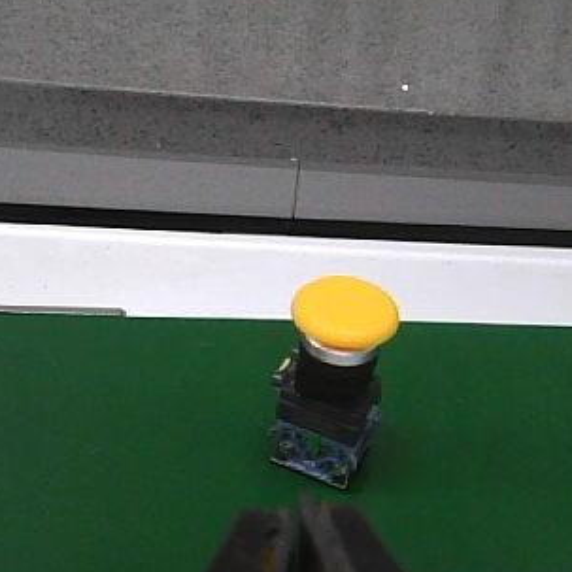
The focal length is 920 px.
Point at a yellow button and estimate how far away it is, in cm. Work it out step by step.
Position in the image: (342, 312)
Endpoints: (293, 313), (397, 313)
Span in the image = 397 - 293 = 104 px
Physical span: about 3.6 cm
Distance from the camera = focal length * physical span / span in the image = 920 * 3.6 / 104 = 31.8 cm
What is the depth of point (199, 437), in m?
0.370
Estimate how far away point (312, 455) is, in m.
0.349
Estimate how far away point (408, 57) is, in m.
0.623
